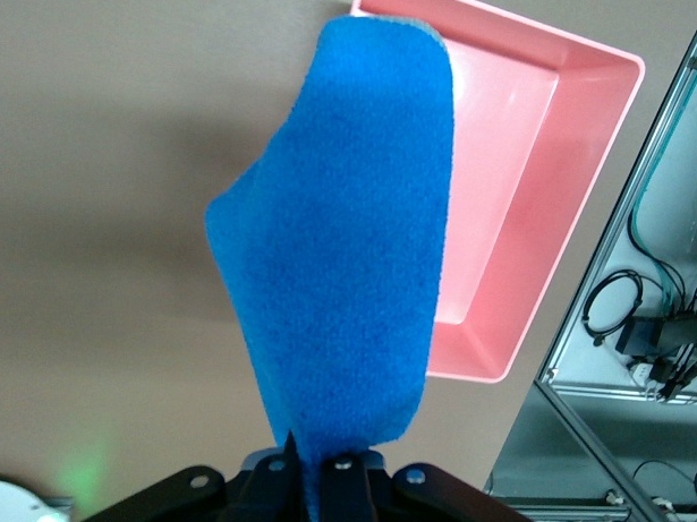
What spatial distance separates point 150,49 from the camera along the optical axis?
0.376m

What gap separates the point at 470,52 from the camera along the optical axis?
1.354 ft

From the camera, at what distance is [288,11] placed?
379mm

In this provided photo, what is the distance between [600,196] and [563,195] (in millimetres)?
100

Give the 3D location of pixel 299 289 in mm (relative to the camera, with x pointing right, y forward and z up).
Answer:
(-13, 117, -8)

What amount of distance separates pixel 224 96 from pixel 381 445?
0.474 m

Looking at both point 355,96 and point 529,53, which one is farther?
point 529,53

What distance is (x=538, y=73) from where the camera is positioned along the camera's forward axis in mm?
429

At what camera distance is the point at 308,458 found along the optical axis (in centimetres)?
12.3

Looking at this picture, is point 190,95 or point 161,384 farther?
point 161,384

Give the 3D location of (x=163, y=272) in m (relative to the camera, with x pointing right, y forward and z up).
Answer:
(-0.193, 0.458, -0.012)

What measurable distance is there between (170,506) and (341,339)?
0.182 feet

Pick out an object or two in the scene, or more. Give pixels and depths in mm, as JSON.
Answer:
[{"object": "bin", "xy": [529, 208], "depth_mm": 462}, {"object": "cloth", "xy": [348, 231], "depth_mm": 116}]

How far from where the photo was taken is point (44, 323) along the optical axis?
462 millimetres

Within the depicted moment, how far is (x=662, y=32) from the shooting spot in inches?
16.81

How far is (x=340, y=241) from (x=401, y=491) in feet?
0.209

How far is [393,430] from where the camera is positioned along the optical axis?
0.127m

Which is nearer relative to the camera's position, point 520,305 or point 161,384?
point 520,305
